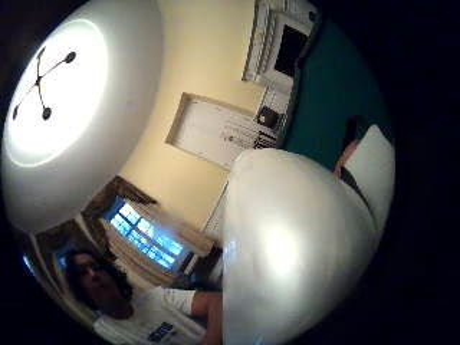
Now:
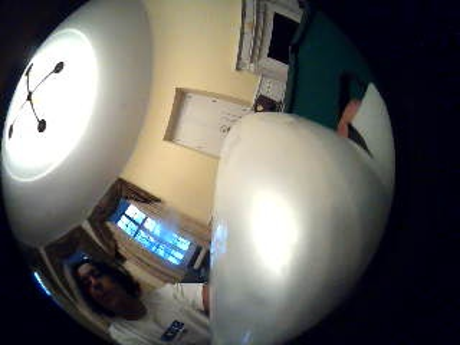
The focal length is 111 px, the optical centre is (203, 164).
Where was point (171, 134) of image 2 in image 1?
[173, 137]
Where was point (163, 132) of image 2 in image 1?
[165, 135]
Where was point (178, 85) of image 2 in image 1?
[185, 90]
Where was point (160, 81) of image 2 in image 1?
[167, 84]
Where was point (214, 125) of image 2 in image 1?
[217, 133]
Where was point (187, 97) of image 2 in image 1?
[193, 102]
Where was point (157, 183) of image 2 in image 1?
[155, 184]
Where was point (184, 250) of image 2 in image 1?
[176, 255]
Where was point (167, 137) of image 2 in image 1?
[169, 140]
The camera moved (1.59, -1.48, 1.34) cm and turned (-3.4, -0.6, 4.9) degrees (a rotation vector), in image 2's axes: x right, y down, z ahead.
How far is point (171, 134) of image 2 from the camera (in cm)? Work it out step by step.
In image 1: (173, 137)
Lens distortion: small
Corrected for the turn = (173, 137) rotated by (3.4, 0.6, -4.9) degrees = (171, 133)
Parallax in y = 133 - 134 = -1 px, too small to triangulate
Depth by eye ~ 289.2 cm
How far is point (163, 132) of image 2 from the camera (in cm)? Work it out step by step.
In image 1: (165, 135)
Lens distortion: small
Corrected for the turn = (165, 135) rotated by (3.4, 0.6, -4.9) degrees = (163, 131)
Parallax in y = 131 - 132 = -1 px, too small to triangulate
Depth by eye ~ 281.8 cm
